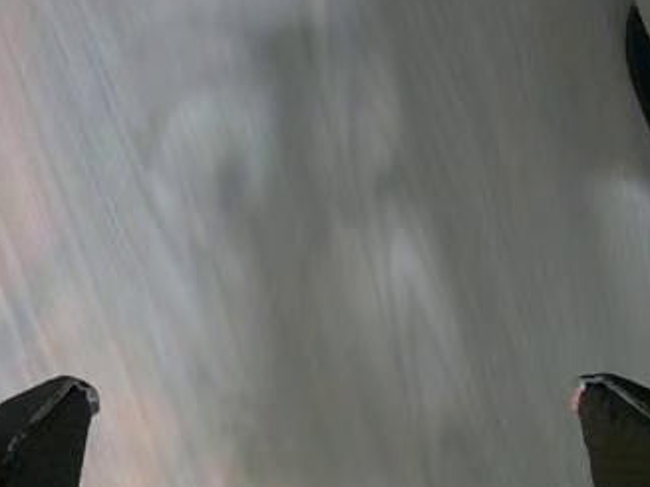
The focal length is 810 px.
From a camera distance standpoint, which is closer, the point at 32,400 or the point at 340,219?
the point at 32,400

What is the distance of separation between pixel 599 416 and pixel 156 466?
50.8 centimetres

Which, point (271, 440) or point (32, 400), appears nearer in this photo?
point (32, 400)

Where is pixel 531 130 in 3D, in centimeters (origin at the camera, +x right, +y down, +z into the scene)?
(11.2, -6.0, 45.4)

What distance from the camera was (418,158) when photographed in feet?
1.556

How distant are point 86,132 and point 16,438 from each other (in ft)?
1.548

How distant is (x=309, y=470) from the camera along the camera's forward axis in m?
0.533

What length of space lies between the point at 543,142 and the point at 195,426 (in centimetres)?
29.2

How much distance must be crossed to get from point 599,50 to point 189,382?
12.69 inches

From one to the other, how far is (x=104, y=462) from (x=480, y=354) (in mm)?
289

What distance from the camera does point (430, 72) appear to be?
464 mm

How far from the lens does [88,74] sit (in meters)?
0.519

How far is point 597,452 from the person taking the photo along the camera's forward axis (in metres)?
0.106

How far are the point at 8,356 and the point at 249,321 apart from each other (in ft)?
0.650

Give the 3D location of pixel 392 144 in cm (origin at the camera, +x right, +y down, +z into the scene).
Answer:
(3.8, -5.6, 47.7)

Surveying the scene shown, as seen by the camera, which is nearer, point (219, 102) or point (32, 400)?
point (32, 400)

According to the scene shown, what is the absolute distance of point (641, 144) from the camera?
1.446ft

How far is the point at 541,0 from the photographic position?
1.446 feet

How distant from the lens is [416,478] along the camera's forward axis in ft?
1.681

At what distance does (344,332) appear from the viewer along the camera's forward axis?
50.7 cm

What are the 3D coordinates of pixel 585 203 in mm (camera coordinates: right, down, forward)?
(142, -21, 454)
